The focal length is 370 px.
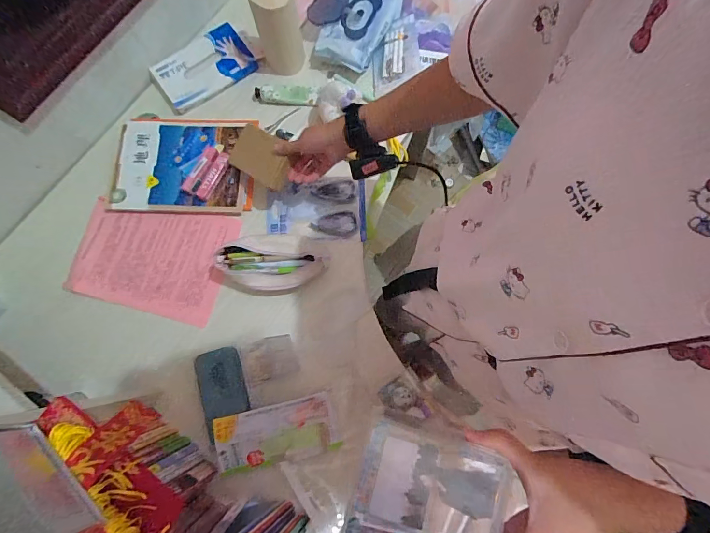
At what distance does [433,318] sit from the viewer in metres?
0.487

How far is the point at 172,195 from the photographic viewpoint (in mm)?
698

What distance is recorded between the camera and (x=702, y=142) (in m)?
0.156

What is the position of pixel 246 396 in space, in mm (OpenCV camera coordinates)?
(-178, 213, 606)

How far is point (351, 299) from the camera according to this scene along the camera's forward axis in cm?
66.5

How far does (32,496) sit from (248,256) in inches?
16.06

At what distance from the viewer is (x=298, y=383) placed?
624 millimetres

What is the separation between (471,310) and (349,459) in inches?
16.20

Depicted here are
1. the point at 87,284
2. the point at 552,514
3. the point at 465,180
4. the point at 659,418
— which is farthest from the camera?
the point at 465,180

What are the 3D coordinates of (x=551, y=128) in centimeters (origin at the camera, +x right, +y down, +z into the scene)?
(12.0, -8.4, 22.5)

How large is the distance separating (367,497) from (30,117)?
2.476ft

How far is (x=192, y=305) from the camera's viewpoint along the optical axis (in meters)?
0.676

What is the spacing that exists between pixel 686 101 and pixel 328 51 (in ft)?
2.273

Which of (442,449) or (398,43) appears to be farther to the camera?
(398,43)

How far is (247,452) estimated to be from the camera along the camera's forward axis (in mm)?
593

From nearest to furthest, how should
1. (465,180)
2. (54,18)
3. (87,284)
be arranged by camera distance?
(54,18) → (87,284) → (465,180)

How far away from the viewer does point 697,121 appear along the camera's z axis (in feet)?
0.511

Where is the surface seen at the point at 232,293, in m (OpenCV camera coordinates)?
(-0.226, 0.050, 0.681)

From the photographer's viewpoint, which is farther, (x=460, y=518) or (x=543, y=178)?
(x=460, y=518)

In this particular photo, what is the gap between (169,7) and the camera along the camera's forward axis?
2.257 feet

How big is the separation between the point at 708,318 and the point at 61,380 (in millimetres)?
832

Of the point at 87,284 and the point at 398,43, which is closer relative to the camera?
the point at 87,284

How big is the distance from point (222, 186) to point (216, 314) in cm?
23.7
